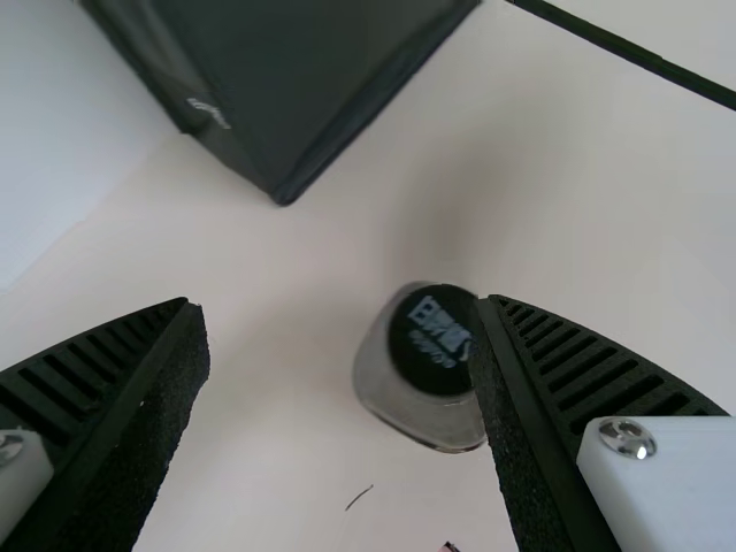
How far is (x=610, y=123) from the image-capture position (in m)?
0.350

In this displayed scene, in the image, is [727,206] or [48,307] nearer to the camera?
[727,206]

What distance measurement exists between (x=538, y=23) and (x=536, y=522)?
16.78 inches

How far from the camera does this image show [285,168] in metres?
0.341

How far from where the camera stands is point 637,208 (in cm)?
32.5

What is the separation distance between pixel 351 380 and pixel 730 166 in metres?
0.319

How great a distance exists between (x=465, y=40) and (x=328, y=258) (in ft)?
0.757

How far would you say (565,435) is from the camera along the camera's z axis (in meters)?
0.074

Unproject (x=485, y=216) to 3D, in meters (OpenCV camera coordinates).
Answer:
(0.088, -0.039, 0.336)

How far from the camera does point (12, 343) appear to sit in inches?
13.44

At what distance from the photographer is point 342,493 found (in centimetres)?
28.4

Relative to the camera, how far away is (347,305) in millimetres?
325

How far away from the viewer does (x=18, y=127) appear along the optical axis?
11.86 inches

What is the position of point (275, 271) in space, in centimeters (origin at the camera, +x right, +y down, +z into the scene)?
(-7.0, 0.2, 33.9)

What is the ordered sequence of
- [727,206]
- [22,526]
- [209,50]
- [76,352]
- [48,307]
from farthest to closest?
[48,307]
[727,206]
[209,50]
[76,352]
[22,526]

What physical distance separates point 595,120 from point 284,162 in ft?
0.808

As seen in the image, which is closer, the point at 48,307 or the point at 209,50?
the point at 209,50
